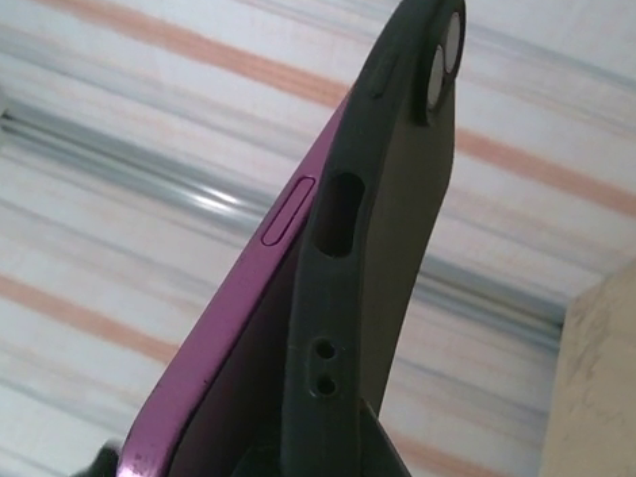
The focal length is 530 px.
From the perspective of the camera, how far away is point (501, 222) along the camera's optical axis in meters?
0.678

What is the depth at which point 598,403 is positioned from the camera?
0.598m

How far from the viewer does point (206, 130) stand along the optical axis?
741 millimetres

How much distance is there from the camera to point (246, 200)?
844 millimetres

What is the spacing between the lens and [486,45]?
1.545 feet

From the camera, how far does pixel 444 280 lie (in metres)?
0.818

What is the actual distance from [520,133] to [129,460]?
1.756 feet

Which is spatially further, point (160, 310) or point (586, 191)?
point (160, 310)

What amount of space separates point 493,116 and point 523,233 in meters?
0.204

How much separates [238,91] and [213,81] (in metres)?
0.034

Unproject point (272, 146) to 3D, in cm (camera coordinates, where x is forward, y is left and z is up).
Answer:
(72.0, 6.1, 12.4)

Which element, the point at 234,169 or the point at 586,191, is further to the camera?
the point at 234,169

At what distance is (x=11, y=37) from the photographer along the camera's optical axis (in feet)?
2.372

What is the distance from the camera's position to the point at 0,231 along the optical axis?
2.680 ft

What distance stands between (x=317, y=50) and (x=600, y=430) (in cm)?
50.7

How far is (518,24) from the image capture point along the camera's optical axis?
1.456ft

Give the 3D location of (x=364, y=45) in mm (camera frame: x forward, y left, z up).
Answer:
(521, -45, 188)

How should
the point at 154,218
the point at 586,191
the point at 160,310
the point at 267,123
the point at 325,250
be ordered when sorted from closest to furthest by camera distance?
the point at 325,250 → the point at 586,191 → the point at 267,123 → the point at 160,310 → the point at 154,218

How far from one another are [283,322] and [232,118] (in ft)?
2.065

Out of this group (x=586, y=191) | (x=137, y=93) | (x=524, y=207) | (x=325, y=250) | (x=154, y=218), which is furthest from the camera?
(x=154, y=218)

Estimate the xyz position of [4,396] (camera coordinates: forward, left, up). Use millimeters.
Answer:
(714, 426, -215)

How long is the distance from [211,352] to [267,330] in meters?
0.012
